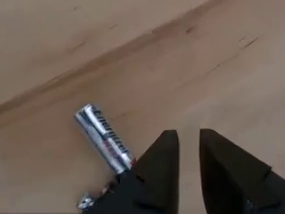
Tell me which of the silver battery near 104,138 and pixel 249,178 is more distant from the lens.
The silver battery near 104,138
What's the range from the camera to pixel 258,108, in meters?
Around 0.181 meters
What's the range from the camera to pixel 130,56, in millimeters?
Around 169 millimeters
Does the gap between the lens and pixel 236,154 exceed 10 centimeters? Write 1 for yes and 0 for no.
0
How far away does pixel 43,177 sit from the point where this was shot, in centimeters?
Around 16.6 centimeters
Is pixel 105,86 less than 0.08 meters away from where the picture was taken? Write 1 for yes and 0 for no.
0
